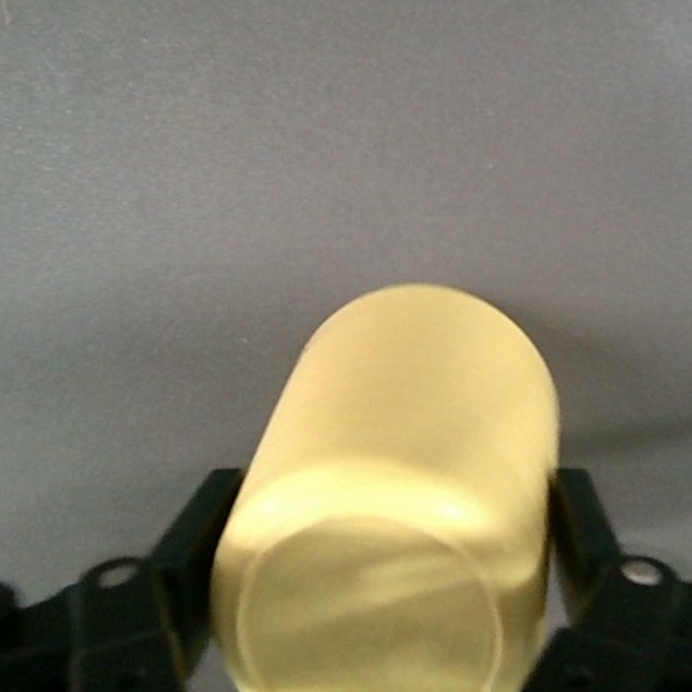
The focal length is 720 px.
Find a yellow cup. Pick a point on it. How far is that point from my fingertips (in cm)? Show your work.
Where the fingertips would meet: at (383, 517), depth ≈ 16.4 cm
Yellow cup: at (379, 569), depth ≈ 11.5 cm
Ahead = object depth - fingertip depth = 11.5 - 16.4 = -4.9 cm
Right of the fingertips ≈ 0.2 cm
Down from the fingertips ≈ -0.9 cm
Straight-line distance = √(ahead² + right² + down²) = √((-4.9)² + 0.2² + (-0.9)²) = 5.0 cm
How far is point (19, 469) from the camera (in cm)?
20.0
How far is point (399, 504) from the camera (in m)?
0.113
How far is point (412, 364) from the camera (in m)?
0.149
